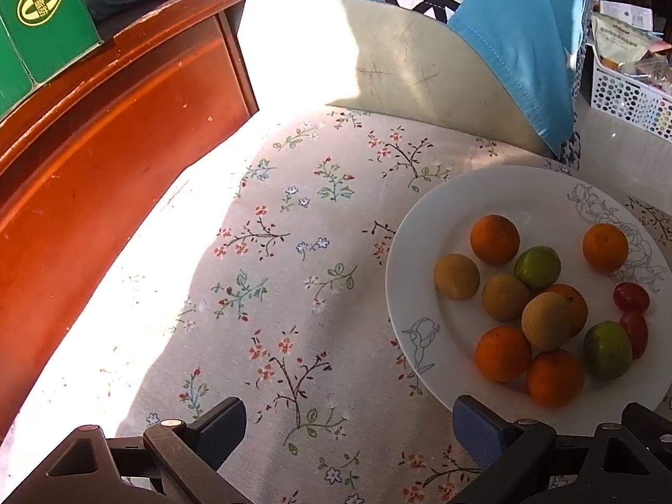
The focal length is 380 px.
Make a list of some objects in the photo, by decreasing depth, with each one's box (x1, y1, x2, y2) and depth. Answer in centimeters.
- orange fruit: [470, 215, 520, 265], 21.6 cm
- brown round fruit: [434, 254, 480, 300], 21.3 cm
- orange fruit: [582, 223, 629, 275], 20.3 cm
- green lime: [514, 246, 561, 291], 20.3 cm
- brown round fruit: [482, 273, 531, 321], 20.0 cm
- red cherry tomato: [613, 282, 650, 313], 19.3 cm
- orange fruit: [545, 284, 588, 337], 19.0 cm
- orange fruit: [474, 326, 531, 382], 18.3 cm
- red cherry tomato: [619, 312, 648, 359], 18.2 cm
- green lime: [584, 321, 632, 380], 17.3 cm
- brown round fruit: [521, 292, 571, 351], 17.2 cm
- orange fruit: [527, 349, 585, 407], 17.0 cm

